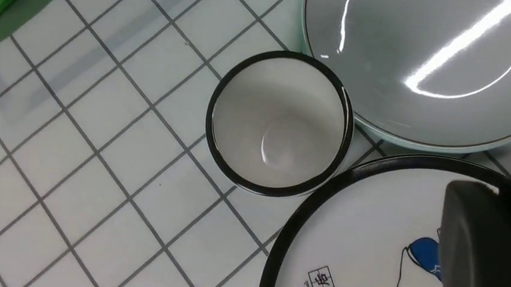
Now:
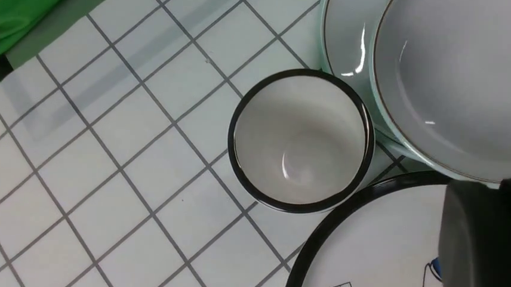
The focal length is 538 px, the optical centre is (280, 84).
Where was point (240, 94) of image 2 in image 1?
[219, 77]
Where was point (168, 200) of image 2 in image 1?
[146, 184]
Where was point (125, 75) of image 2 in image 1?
[101, 57]
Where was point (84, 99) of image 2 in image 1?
[59, 82]
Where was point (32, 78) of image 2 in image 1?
[6, 59]
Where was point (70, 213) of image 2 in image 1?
[45, 198]
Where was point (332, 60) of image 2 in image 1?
[313, 42]
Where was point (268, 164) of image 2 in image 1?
[247, 148]
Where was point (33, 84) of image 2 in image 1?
[6, 65]
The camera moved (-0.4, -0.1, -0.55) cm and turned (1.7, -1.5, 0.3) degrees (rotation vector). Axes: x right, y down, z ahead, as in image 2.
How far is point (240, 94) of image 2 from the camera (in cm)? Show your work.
Same point in image 1: (219, 77)
Lens distortion: small
Corrected for the turn = (219, 77) rotated by (-1.7, 1.5, -0.3) degrees = (233, 93)
Disparity in x = 233 − 240 = -7 px, too small to triangulate
Depth by eye ≈ 37.1 cm
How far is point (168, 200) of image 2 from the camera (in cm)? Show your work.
Same point in image 1: (146, 184)
Lens distortion: small
Corrected for the turn = (146, 184) rotated by (-1.7, 1.5, -0.3) degrees = (161, 201)
Disparity in x = 161 − 168 = -7 px, too small to triangulate
Depth by eye ≈ 35.6 cm
